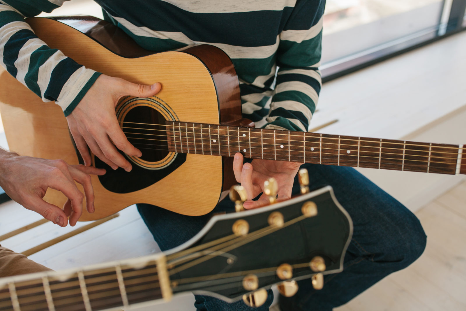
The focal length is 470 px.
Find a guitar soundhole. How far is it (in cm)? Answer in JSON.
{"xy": [146, 132], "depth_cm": 69.7}
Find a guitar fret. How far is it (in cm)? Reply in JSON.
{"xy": [121, 285], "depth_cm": 46.9}
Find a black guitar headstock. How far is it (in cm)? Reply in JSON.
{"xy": [264, 248], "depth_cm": 48.5}
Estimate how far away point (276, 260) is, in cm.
48.9
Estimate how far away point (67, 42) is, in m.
0.72
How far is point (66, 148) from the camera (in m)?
0.75
